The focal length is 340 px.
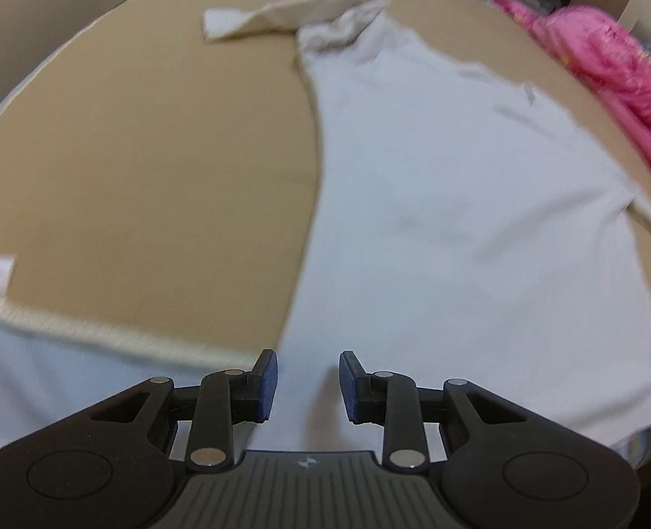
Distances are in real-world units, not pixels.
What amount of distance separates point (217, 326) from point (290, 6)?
0.38 m

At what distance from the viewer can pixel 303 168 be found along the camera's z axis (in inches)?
9.33

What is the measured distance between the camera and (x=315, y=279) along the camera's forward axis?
192 millimetres

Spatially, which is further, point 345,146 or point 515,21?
point 515,21

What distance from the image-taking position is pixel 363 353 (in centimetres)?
17.8

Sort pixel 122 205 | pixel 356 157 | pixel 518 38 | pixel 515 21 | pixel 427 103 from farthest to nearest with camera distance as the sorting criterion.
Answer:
pixel 515 21 > pixel 518 38 > pixel 427 103 > pixel 356 157 > pixel 122 205

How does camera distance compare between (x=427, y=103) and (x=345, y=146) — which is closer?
(x=345, y=146)

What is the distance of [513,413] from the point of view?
0.07m

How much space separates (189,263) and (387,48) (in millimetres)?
379

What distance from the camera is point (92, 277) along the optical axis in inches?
6.51

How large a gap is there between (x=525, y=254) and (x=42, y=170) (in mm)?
402

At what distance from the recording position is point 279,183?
0.744ft

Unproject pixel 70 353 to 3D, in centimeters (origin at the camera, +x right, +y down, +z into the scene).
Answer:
(-13.5, 4.6, 13.9)

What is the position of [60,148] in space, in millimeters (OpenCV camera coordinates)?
(-219, -101, 208)

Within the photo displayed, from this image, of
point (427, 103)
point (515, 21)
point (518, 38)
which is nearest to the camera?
point (427, 103)

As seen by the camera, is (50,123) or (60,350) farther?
(50,123)

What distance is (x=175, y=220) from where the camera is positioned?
0.20 meters

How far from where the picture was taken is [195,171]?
220mm

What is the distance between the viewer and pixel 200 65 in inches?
11.24

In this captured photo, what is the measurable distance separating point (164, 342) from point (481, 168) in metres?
0.29

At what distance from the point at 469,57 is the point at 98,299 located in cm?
66.3

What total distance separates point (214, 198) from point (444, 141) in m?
0.21

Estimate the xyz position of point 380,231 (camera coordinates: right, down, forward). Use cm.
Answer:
(3.6, -2.2, 22.0)
